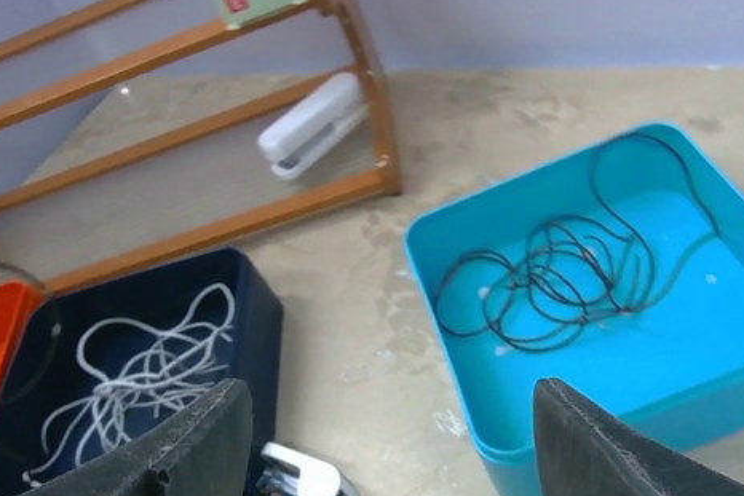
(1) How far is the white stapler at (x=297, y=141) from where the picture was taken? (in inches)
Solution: 22.1
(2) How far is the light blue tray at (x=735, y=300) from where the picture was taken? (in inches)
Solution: 15.7
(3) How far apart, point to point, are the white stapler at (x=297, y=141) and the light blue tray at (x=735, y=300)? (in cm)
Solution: 34.8
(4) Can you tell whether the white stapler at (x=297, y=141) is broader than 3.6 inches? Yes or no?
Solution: no
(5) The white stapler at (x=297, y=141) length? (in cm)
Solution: 10.1
